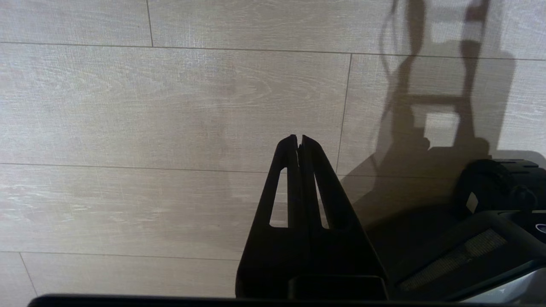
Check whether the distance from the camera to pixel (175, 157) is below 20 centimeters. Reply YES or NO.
NO.
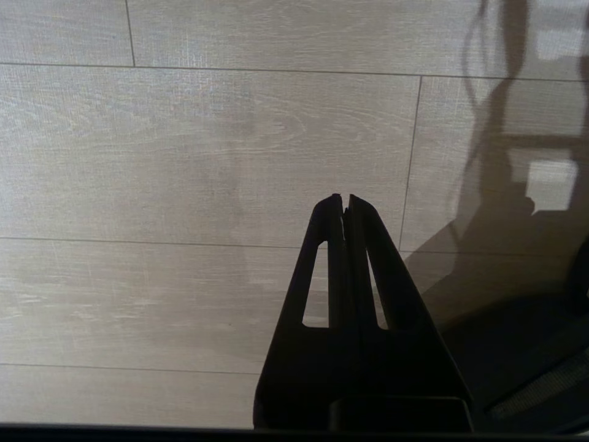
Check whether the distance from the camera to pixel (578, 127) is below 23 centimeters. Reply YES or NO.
NO.
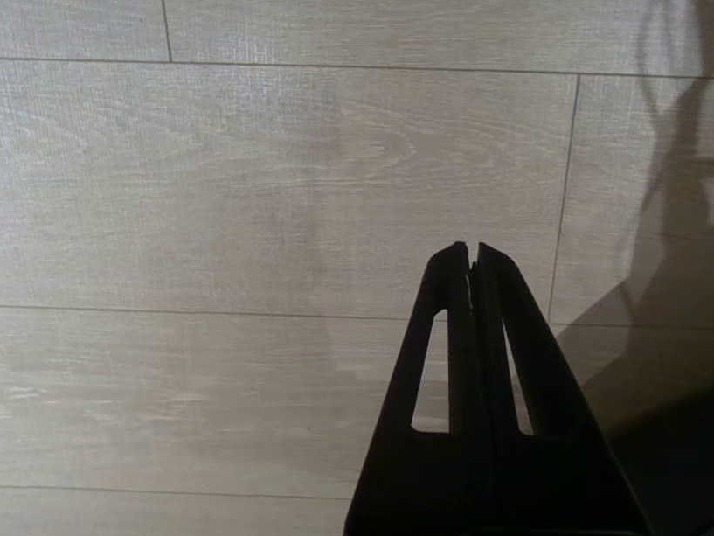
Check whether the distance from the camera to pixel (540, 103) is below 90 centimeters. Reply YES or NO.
YES.
